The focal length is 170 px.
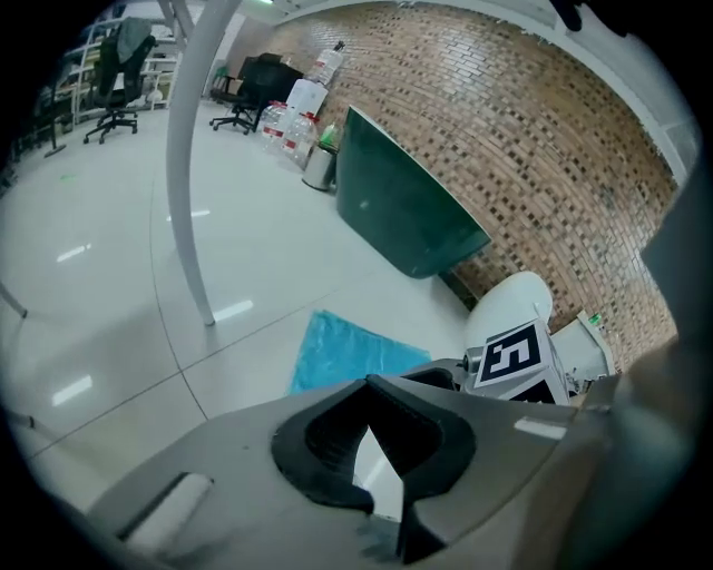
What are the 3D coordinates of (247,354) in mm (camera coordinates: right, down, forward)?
(-278, 173, 360)

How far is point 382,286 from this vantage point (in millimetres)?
819

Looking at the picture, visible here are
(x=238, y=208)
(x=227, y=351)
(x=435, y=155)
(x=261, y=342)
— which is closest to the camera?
(x=227, y=351)

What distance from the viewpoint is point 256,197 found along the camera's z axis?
752 mm

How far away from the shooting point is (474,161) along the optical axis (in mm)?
890

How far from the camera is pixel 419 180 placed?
662mm

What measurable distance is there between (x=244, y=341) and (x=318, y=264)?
1.350 feet

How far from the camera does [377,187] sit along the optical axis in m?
0.79

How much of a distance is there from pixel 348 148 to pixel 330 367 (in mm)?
1061

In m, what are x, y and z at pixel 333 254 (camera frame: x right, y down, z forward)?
(-0.119, -0.151, 0.784)

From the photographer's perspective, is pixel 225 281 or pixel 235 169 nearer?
pixel 225 281

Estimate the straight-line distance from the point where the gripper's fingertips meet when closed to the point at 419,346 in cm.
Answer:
67.3

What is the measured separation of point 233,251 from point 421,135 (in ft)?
4.97

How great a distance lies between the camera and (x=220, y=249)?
47.8 cm

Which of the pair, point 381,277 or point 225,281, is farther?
point 381,277

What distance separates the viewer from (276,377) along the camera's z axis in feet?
1.20

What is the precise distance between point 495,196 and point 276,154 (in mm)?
1935

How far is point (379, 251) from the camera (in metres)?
1.00

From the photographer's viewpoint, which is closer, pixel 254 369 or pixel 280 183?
pixel 254 369

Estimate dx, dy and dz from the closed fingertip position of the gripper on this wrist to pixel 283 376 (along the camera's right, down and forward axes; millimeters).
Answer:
(-199, 178, 264)

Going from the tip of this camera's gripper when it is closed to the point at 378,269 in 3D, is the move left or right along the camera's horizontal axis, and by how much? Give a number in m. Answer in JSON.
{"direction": "right", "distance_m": 0.097}

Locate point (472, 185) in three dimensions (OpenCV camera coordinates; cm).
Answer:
(82.1, -72.5, 95.9)

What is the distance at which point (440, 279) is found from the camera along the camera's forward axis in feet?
4.17

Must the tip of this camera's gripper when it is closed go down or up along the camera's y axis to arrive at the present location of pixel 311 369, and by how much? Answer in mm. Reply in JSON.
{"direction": "down", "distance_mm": 175}

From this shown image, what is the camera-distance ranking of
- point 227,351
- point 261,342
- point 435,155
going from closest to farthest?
point 227,351 → point 261,342 → point 435,155

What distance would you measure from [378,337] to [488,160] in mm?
1377

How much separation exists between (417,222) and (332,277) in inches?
19.39
